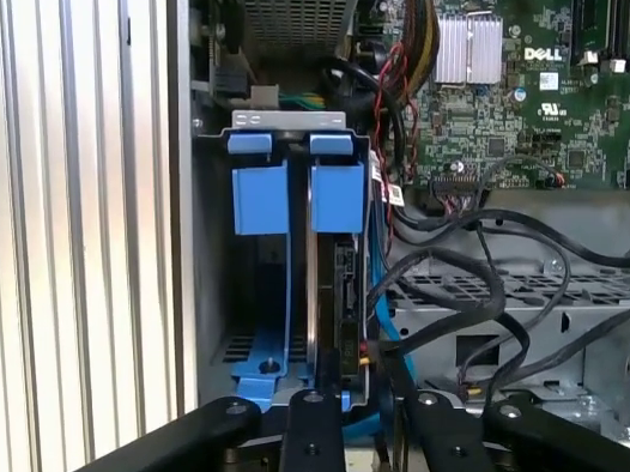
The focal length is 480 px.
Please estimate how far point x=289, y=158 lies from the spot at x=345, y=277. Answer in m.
~0.054 metres

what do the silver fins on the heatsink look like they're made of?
metal, probably aluminum

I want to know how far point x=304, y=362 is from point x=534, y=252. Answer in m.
~0.210 metres

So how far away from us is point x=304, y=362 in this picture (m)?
~0.226 metres

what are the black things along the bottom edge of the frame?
They look like the robot gripper's own fingers or jaws.

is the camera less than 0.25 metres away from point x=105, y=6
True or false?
False

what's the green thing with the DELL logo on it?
a computer motherboard

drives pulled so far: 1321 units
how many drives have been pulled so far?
1321 units

